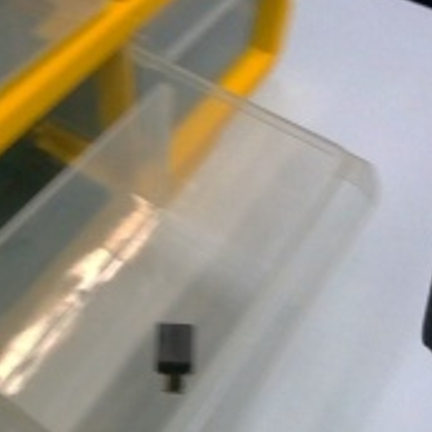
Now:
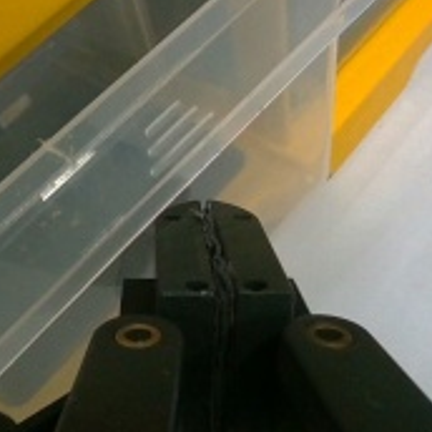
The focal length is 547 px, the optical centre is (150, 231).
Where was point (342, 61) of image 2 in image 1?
[173, 133]
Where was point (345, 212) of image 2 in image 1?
[173, 230]
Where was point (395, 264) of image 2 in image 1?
[201, 263]
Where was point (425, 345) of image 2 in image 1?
[216, 311]
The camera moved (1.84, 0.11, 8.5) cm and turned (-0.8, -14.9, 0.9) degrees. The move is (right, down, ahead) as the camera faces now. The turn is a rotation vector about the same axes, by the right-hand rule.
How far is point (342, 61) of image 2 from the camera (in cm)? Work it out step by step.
Same point in image 1: (173, 133)
Lens distortion: small
Without the rotation = (173, 133) rotated by (0.8, 14.9, -0.9) degrees = (319, 119)
Shift in y = 119 - 61 = 58 px
Pixels from centre = 119 - 231 = -112 px
Depth = (focal length * move down - pixels from centre * move ahead) / shift = (547 * 0.11 - (-112) * 8.5) / 58 = (60.17 - (-952)) / 58 = 1012.17 / 58 = 17.5 cm
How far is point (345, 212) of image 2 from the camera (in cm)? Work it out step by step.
Same point in image 1: (173, 230)
Lens distortion: small
Without the rotation = (173, 230) rotated by (0.8, 14.9, -0.9) degrees = (320, 221)
Shift in x = 320 - 345 = -25 px
Pixels from centre = 320 - 150 = 170 px
Depth = (focal length * move right - pixels from centre * move ahead) / shift = (547 * 1.84 - 170 * 8.5) / (-25) = (1006.48 - 1445) / (-25) = -438.52 / (-25) = 17.5 cm
